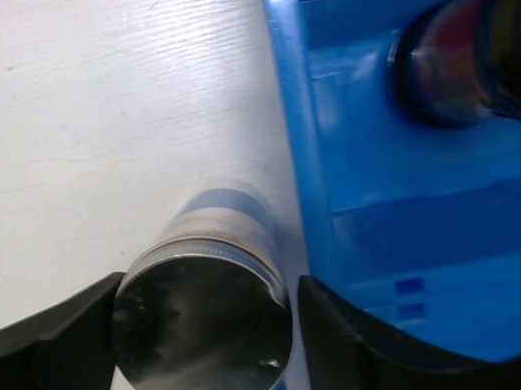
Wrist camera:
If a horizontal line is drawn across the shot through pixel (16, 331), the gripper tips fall above it.
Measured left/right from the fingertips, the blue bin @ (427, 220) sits 10.9 cm right.
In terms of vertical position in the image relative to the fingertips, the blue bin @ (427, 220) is further up.
